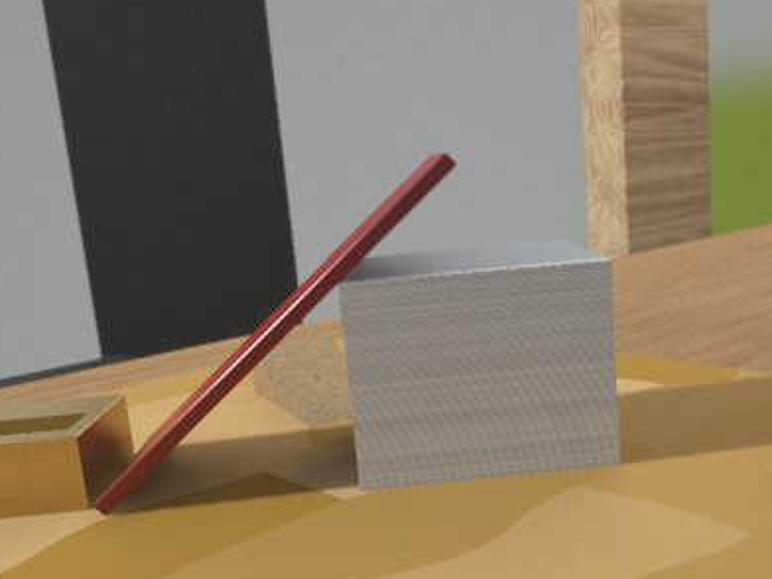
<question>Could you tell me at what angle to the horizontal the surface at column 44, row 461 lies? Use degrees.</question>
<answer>90</answer>
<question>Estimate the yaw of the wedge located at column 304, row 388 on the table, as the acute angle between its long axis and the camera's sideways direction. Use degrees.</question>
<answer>66</answer>
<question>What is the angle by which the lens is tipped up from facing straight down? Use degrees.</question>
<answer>82</answer>
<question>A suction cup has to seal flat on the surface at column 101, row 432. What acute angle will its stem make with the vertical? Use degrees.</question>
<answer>89</answer>
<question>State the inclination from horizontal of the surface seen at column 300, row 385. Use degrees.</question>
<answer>15</answer>
